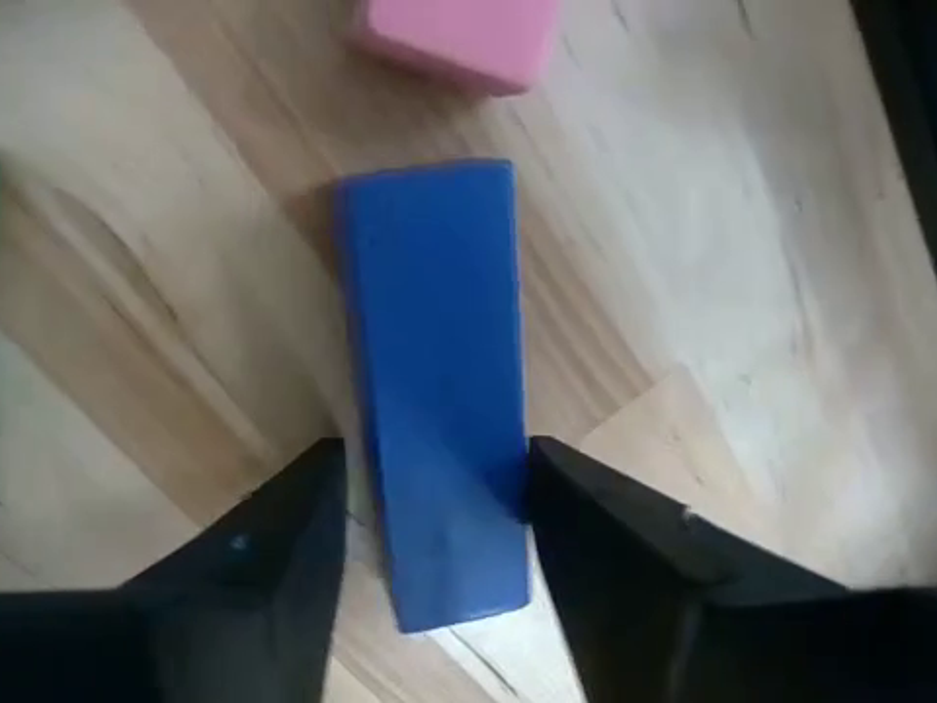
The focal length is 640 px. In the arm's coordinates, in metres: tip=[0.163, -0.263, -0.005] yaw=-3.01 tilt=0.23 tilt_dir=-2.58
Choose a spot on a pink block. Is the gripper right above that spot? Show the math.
Pink block: pixel (459, 40)
Going straight down, the gripper lands at: (452, 459)
Offset right in the image ≈ -0.001 m
Offset up in the image ≈ 0.066 m
Image right, in the arm's axes = (cos(yaw), sin(yaw)) = (cos(-3.01), sin(-3.01)) = (-0.991, -0.131)
Image up, in the arm's axes = (-sin(yaw), cos(yaw)) = (0.131, -0.991)
Move = offset right × image right + offset up × image up = -0.001 × (-0.991, -0.131) + 0.066 × (0.131, -0.991) = (0.010, -0.065) m
New position = tip + move = (0.163, -0.263) + (0.010, -0.065) = (0.173, -0.328) m
Length of the move = √(0.010² + (-0.065)²) = 0.066 m
Lined up (within 0.02 m)? 0.066 ≥ 0.02, so no
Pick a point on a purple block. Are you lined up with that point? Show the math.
Purple block: pixel (432, 391)
Going straight down, the gripper lands at: (452, 459)
Offset right in the image ≈ -0.007 m
Offset up in the image ≈ 0.016 m
Image right, in the arm's axes = (cos(yaw), sin(yaw)) = (cos(-3.01), sin(-3.01)) = (-0.991, -0.131)
Image up, in the arm's axes = (-sin(yaw), cos(yaw)) = (0.131, -0.991)
Move = offset right × image right + offset up × image up = -0.007 × (-0.991, -0.131) + 0.016 × (0.131, -0.991) = (0.009, -0.015) m
New position = tip + move = (0.163, -0.263) + (0.009, -0.015) = (0.172, -0.278) m
Length of the move = √(0.009² + (-0.015)²) = 0.017 m
Lined up (within 0.02 m)? 0.017 < 0.02, so yes
